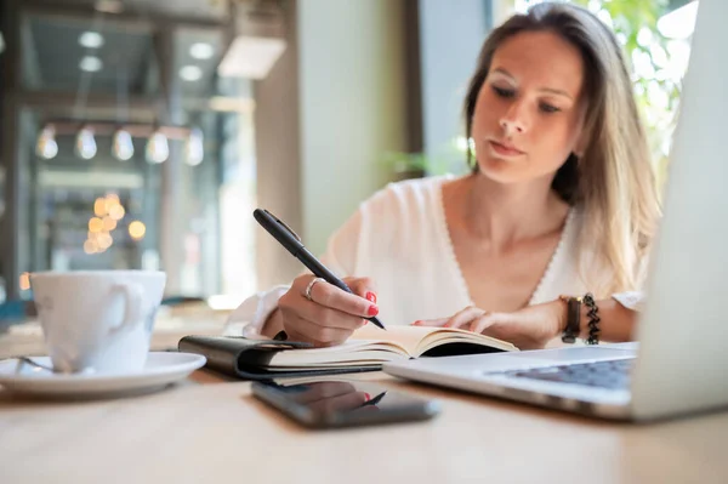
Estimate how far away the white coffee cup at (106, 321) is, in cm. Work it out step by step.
Edge pixels: (30, 280), (166, 280)
Actual size across the view ~ 11.5 cm
Size in pixels = 166 - 30 = 136 px
Focal length ~ 700 px
Depth = focal length * actual size / size in pixels = 700 * 11.5 / 136 = 59.2 cm
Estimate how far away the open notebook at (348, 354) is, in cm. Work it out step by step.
Edge pixels: (205, 362), (511, 343)
Actual size across the view ~ 33.1 cm
Size in pixels = sqrt((511 - 205)**2 + (362 - 343)**2) = 307 px
Depth = focal length * actual size / size in pixels = 700 * 33.1 / 307 = 75.5 cm
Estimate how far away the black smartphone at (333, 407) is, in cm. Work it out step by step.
Edge pixels: (265, 403), (435, 403)
Actual size across the view ~ 11.2 cm
Size in pixels = 435 - 265 = 170 px
Depth = focal length * actual size / size in pixels = 700 * 11.2 / 170 = 46.1 cm
